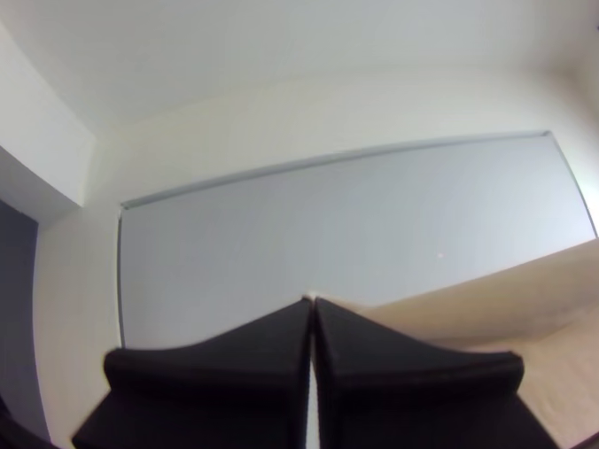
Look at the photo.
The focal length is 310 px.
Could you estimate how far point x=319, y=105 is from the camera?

~43.8 in

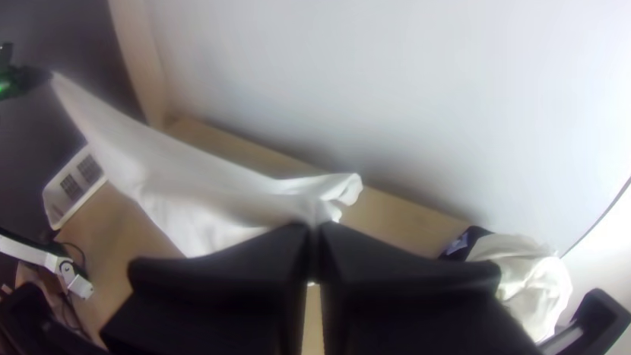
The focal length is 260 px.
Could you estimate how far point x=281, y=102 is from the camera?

~31.2 in

